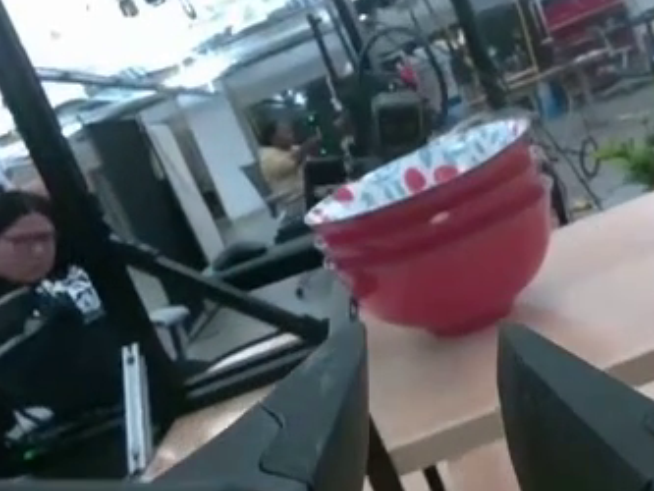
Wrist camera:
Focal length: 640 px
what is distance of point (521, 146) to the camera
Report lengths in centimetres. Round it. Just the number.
28
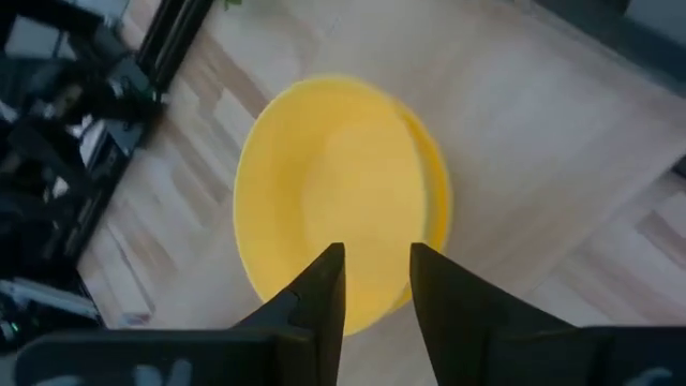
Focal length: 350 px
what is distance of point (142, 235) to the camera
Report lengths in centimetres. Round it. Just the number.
58
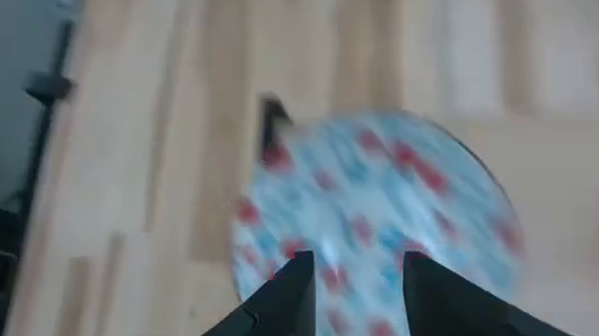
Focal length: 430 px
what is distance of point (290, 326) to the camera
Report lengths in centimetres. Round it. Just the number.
7
